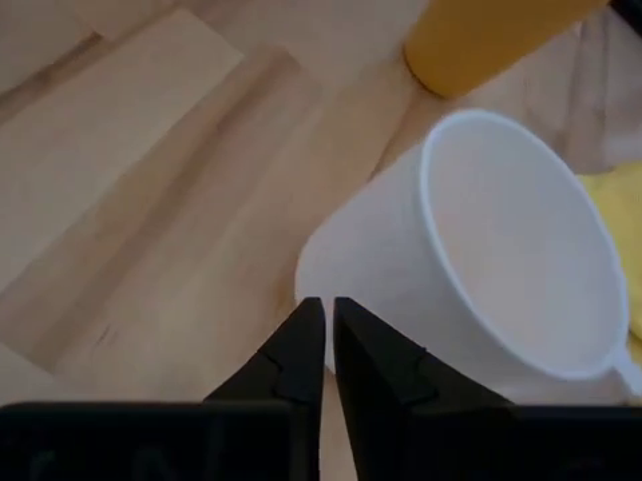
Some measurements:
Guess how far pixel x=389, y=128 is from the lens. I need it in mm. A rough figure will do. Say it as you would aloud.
two hundred seventy millimetres

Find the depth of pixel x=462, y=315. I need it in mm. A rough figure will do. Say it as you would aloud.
one hundred twelve millimetres

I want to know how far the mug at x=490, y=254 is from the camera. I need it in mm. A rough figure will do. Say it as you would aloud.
one hundred sixty-eight millimetres

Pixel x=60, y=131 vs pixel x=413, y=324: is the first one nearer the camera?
no

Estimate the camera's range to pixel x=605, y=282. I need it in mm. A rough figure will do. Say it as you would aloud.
one hundred forty-seven millimetres

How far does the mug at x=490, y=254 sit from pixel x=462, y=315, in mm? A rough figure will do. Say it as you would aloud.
sixty-four millimetres

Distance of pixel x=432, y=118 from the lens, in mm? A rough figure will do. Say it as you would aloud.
two hundred ninety-eight millimetres

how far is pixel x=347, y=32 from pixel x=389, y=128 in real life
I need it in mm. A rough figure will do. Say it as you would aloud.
seventy-five millimetres

